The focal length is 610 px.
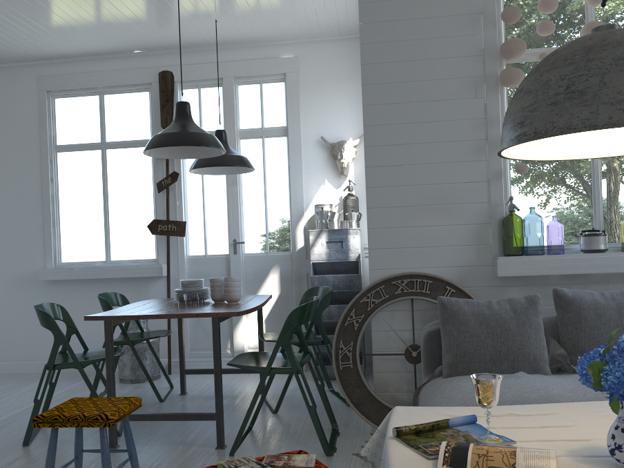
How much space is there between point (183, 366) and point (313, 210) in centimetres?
224

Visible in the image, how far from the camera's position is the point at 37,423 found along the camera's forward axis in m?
2.98

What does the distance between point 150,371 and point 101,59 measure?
3.63m

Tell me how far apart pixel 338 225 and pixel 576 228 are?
2.60 metres

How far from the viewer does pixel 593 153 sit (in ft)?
6.61

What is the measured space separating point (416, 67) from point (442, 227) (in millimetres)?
1156

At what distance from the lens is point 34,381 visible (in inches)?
261

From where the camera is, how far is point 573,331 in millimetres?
3735

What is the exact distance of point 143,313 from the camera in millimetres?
4250

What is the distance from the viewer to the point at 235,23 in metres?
6.33

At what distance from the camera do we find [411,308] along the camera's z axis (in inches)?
172

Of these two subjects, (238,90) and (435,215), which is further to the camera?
(238,90)

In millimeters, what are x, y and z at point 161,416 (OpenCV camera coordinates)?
(-1031, 1254, 4155)

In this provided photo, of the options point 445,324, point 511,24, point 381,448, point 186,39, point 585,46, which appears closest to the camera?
point 585,46

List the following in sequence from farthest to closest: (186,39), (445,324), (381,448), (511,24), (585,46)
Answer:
(186,39) → (511,24) → (445,324) → (381,448) → (585,46)

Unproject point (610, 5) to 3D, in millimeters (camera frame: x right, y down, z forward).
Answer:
(2078, -1592, 4342)

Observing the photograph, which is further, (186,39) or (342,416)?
(186,39)

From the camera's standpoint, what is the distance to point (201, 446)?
4158mm

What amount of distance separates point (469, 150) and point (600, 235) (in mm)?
1042

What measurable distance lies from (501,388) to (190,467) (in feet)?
6.37

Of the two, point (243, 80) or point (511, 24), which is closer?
point (511, 24)

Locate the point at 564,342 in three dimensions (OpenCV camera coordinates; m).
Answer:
(1.54, 0.66, 3.74)

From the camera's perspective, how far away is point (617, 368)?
5.23 ft
